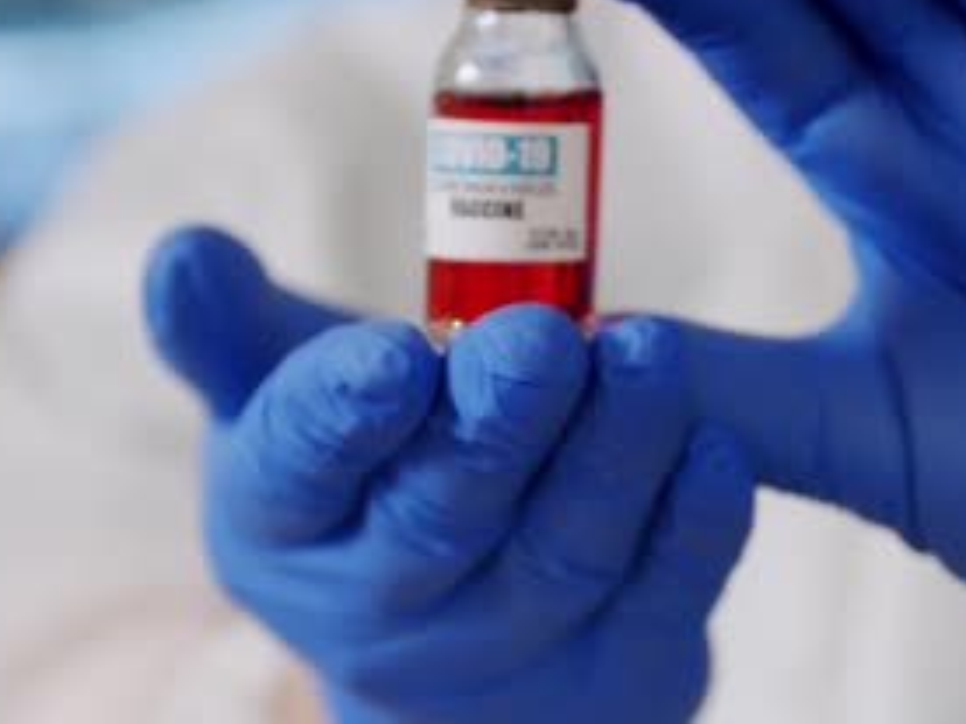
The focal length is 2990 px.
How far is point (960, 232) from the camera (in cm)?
45.7
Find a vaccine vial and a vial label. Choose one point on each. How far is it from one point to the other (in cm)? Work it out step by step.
Vaccine vial: at (512, 141), depth ≈ 42.3 cm
Vial label: at (509, 190), depth ≈ 42.4 cm
Offset across the image ≈ 0.7 cm
Depth offset = 42.4 − 42.3 = 0.1 cm
Straight-line distance = √(offset across the image² + depth offset²) = √(0.7² + 0.1²) = 0.7 cm
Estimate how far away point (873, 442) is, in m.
0.450
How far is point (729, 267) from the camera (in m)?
0.574
